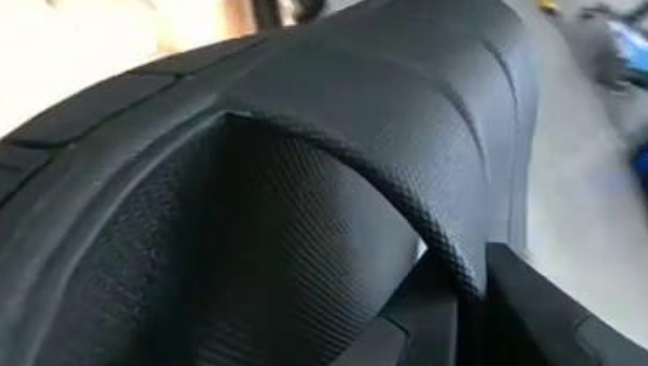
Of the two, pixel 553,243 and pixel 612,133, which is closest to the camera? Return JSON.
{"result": "pixel 553,243"}

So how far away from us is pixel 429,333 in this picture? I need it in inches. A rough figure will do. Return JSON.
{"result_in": 3}

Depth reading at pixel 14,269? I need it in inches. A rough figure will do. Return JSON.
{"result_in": 3}

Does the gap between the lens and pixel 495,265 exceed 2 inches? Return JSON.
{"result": true}

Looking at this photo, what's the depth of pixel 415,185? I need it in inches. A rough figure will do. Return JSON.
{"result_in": 3}

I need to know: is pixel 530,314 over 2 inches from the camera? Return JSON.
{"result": true}

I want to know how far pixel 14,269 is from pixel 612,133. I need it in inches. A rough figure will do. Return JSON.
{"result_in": 121}

